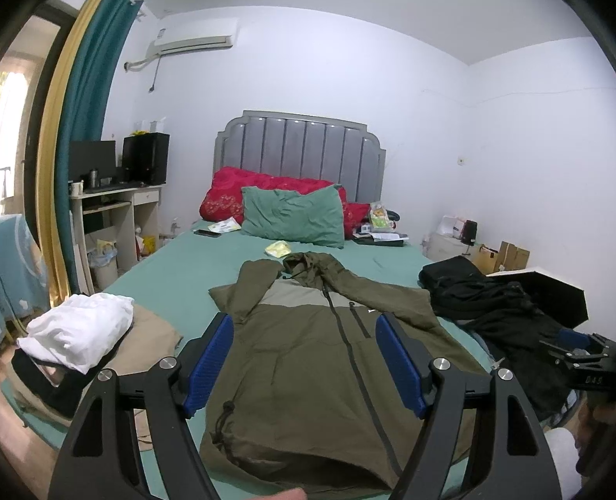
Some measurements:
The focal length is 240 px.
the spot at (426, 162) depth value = 198.5 centimeters.
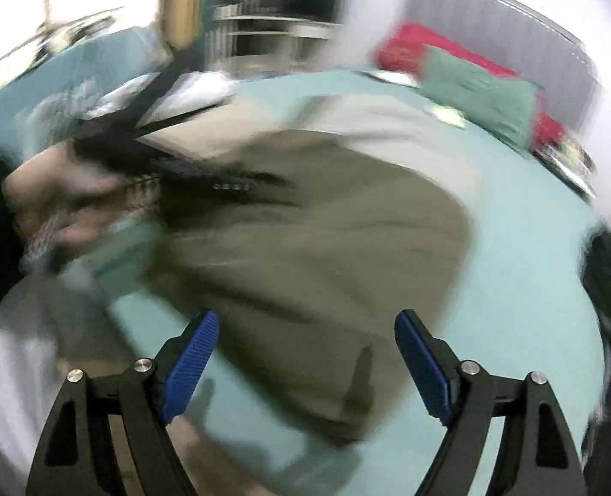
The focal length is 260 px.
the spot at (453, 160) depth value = 52.2 centimeters.
